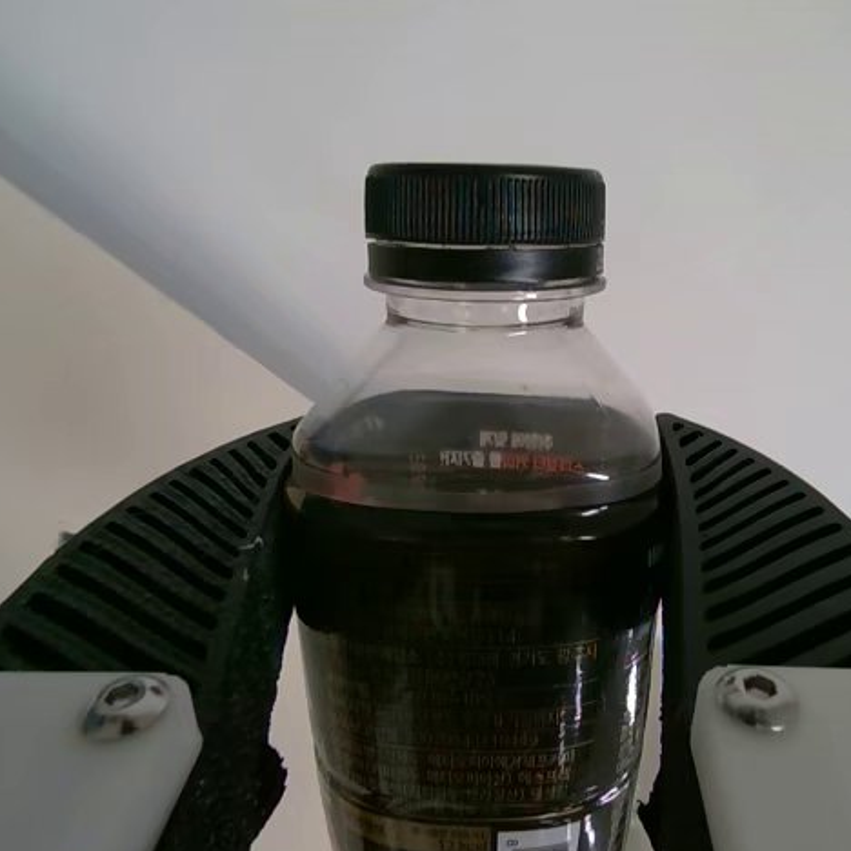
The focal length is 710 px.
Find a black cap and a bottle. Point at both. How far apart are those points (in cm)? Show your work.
Black cap: pixel (493, 226), depth ≈ 10.0 cm
Bottle: pixel (473, 550), depth ≈ 9.4 cm
Difference in the image plane ≈ 4.5 cm
Depth difference = 10.0 − 9.4 = 0.6 cm
Straight-line distance = √(difference in the image plane² + depth difference²) = √(4.5² + 0.6²) = 4.5 cm
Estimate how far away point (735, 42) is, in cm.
41.6
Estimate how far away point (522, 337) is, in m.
0.107
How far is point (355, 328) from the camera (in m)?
0.628
